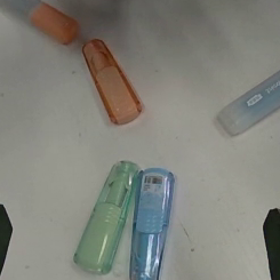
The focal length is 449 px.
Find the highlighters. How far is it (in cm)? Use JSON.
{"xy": [154, 227], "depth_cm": 31.1}
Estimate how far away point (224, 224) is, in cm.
31.8
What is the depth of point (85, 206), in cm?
33.9
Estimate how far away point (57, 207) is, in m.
0.341
